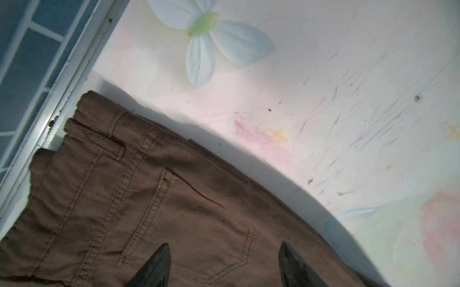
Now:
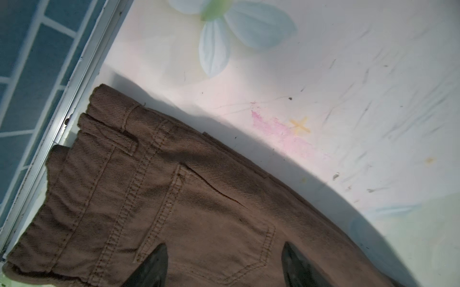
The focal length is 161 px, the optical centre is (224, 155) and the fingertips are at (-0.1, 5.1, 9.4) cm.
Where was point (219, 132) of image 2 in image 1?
[204, 139]
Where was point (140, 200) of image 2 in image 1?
[126, 203]
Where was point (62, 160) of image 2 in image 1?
[47, 163]
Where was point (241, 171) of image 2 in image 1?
[223, 176]
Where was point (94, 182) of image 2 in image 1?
[79, 185]
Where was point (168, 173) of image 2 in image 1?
[154, 178]
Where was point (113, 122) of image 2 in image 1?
[100, 127]
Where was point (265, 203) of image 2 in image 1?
[245, 205]
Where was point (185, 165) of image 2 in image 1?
[171, 170]
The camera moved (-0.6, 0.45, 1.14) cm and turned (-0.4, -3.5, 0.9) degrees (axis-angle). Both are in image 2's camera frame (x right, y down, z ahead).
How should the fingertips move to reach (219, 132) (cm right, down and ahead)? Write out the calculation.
Same point in image 1: (204, 139)
Lens distortion: small
Without the rotation = (204, 139) rotated by (0.4, 3.5, -0.9) degrees = (214, 138)
Disparity in y = 138 − 132 = 6 px, too small to triangulate
Estimated depth ≈ 16.6 cm
Right of the camera ≈ -0.5 cm
Down from the camera ≈ -2.1 cm
Offset = (right, down, depth) − fingertips = (-0.5, -2.1, 16.6) − (-0.1, 5.1, 9.4) = (-0.4, -7.2, 7.2) cm
Is that point where the fingertips would close? no
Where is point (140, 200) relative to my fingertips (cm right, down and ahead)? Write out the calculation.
Same point in image 1: (126, 203)
Lens distortion: small
Without the rotation = (126, 203) rotated by (0.4, 3.5, -0.9) degrees = (140, 202)
Disparity in y = 202 − 200 = 2 px, too small to triangulate
Estimated depth ≈ 16.5 cm
Right of the camera ≈ -8.6 cm
Down from the camera ≈ 4.3 cm
Offset = (right, down, depth) − fingertips = (-8.6, 4.3, 16.5) − (-0.1, 5.1, 9.4) = (-8.5, -0.8, 7.1) cm
Is that point where the fingertips would close? no
